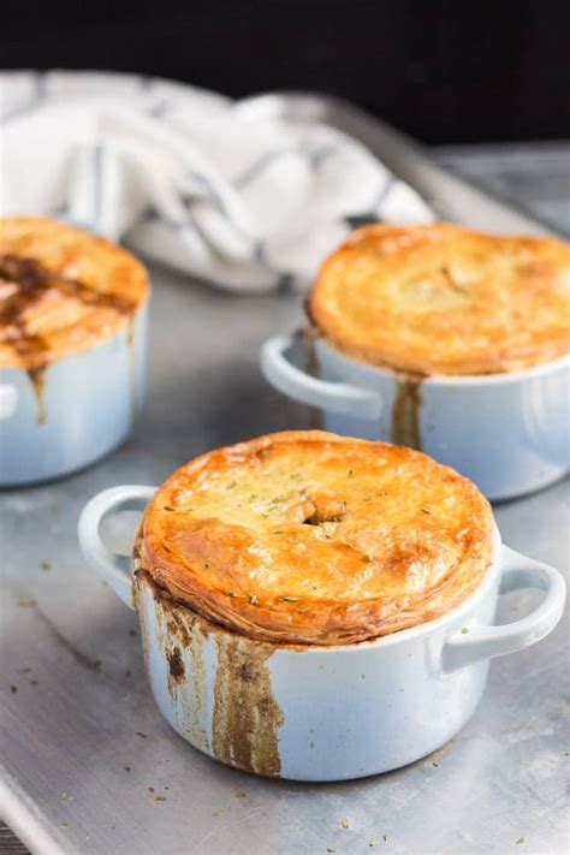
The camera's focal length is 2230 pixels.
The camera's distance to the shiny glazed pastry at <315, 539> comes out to 64.1 centimetres.
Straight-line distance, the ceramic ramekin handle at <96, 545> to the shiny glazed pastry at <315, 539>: 7.5 centimetres.
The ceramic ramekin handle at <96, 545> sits 67.7 centimetres from the camera.
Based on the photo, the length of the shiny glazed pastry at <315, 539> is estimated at 10.1 centimetres.
